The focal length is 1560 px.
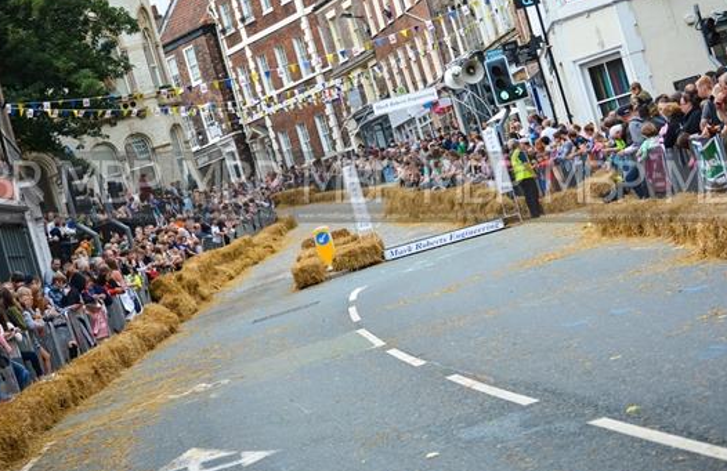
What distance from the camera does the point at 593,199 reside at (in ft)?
89.5

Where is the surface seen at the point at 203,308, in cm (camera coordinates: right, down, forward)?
(-339, 155, 3323)

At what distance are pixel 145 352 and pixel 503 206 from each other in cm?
1274

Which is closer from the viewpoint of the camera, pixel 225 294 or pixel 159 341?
pixel 159 341

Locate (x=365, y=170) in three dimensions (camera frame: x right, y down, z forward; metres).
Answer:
(0.09, -2.76, 66.32)

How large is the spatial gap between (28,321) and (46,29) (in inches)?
1197

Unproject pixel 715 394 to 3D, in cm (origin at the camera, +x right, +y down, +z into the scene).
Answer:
(205, 93, 917)

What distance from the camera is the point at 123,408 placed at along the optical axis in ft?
54.8

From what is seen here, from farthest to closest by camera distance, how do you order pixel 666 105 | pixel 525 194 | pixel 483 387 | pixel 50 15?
pixel 50 15, pixel 525 194, pixel 666 105, pixel 483 387

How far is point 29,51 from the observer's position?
4962cm

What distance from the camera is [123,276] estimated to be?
31918 mm

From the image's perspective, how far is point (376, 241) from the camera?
34.4 meters

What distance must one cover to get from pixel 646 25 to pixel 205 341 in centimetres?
2042

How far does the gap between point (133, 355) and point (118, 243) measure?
1852cm

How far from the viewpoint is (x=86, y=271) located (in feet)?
92.0

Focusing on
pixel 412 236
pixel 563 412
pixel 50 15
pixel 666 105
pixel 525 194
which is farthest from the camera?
pixel 50 15

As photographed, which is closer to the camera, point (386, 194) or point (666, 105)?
point (666, 105)

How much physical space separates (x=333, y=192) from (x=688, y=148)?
183 ft

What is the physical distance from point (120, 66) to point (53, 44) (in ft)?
15.6

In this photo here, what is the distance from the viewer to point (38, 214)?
38984mm

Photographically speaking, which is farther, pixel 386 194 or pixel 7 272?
pixel 386 194

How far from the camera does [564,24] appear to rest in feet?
137

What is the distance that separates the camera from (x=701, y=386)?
9.55 m
